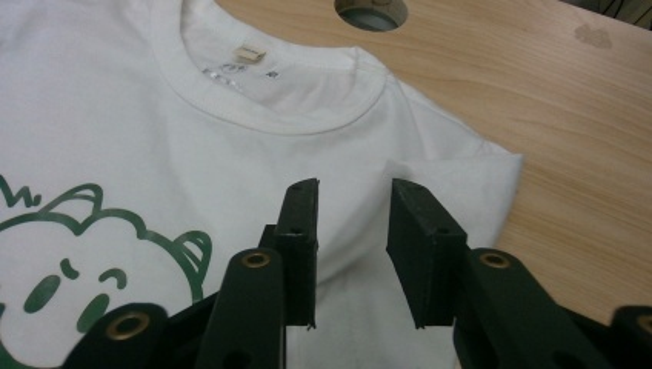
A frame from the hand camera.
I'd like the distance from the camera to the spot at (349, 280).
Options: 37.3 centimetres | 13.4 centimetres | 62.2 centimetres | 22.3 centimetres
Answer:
13.4 centimetres
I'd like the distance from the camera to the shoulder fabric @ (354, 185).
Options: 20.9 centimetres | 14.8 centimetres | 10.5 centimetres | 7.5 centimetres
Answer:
14.8 centimetres
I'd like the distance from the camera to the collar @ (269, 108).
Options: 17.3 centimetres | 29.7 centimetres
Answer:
17.3 centimetres
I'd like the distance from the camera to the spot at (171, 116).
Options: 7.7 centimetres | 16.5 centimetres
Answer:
16.5 centimetres
